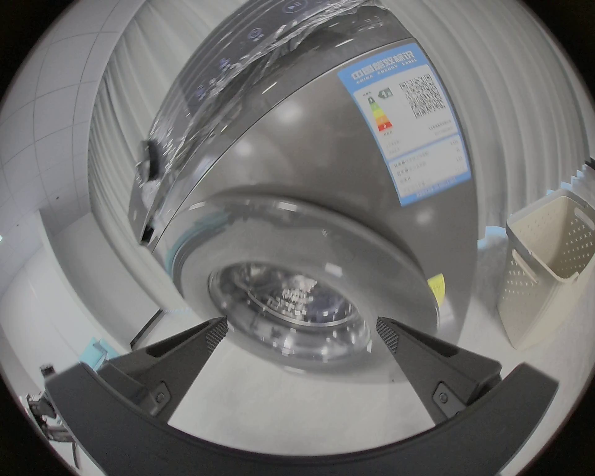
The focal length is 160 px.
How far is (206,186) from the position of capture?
0.160 meters

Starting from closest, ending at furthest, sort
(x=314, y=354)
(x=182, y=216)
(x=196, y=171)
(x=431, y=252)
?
(x=431, y=252) → (x=196, y=171) → (x=182, y=216) → (x=314, y=354)

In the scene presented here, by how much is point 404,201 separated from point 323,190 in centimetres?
6.7

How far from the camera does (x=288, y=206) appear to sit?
0.149 metres

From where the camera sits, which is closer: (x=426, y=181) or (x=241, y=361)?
(x=426, y=181)

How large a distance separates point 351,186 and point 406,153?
49 mm

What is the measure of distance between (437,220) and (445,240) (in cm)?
2.5

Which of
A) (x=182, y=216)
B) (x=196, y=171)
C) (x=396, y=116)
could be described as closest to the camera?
(x=396, y=116)

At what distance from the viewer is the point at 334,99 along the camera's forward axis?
0.090 m

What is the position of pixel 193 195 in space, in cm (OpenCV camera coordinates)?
(-12.8, -5.2, 17.3)

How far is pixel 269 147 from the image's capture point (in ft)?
0.399

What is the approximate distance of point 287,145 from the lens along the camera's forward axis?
0.117 meters

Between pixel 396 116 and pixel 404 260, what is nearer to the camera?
pixel 396 116

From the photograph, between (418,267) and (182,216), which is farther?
(182,216)

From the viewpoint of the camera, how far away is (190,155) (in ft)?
0.459

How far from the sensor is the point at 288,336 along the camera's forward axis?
0.381m

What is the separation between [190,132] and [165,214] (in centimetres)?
15.1

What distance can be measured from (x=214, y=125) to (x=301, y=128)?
0.082 meters

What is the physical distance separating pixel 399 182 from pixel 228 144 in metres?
0.149

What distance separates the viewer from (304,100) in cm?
9.5

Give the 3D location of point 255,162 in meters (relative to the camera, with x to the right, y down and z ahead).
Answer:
(-0.038, -0.067, 0.133)

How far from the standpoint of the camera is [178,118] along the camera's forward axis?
12.1 centimetres

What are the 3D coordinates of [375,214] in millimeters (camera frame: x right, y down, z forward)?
(65, -20, 128)
